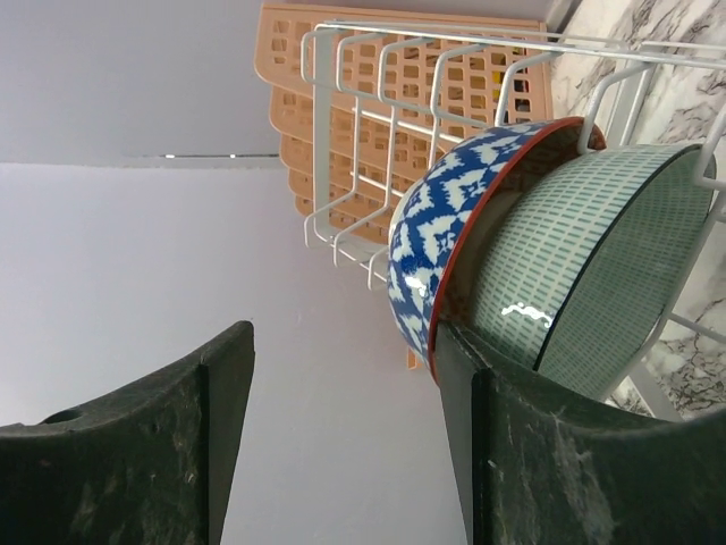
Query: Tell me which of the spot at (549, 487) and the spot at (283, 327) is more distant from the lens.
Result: The spot at (283, 327).
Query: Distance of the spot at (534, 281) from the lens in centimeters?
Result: 12.1 cm.
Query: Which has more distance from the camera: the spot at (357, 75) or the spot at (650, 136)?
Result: The spot at (357, 75).
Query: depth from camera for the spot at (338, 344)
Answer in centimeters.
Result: 66.6 cm.
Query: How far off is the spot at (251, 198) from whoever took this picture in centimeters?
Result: 72.6 cm.
